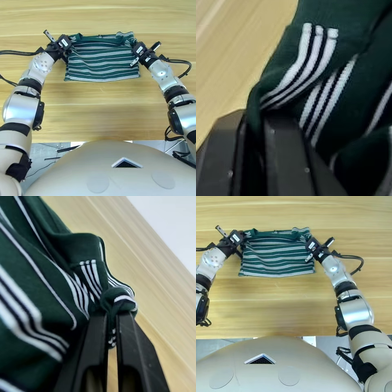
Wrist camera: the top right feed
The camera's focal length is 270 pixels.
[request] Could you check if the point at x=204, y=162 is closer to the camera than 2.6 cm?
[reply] Nope.
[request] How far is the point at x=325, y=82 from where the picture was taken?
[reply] 8.6 cm.
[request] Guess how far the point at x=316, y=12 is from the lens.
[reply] 9.0 cm.
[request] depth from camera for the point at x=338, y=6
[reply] 8.9 cm.
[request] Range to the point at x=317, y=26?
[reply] 8.9 cm.
